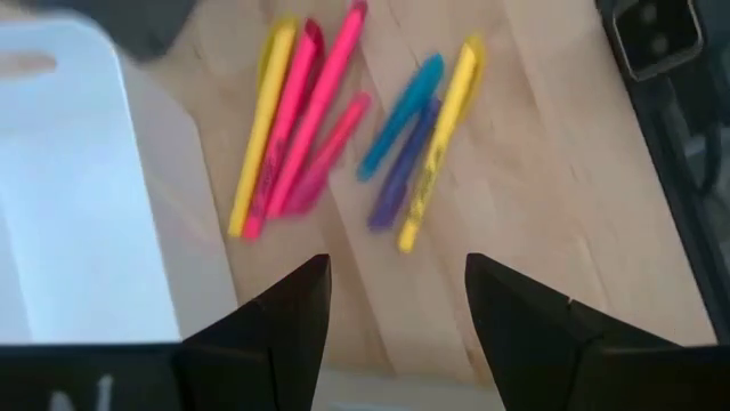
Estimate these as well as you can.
As the camera sees it, on which side, left or right, is the blue marker near <424, 81> free to be touched without a sideways swipe also catching the pink marker near <310, 49>?
Answer: Right
Which way in the image would the pink marker near <310, 49> need to slide to cover the blue marker near <424, 81>, right or left?
Answer: Right
If the gripper needs to retreat from the yellow marker near <472, 58>, does it go left or right from the camera's viewpoint?
Answer: Left
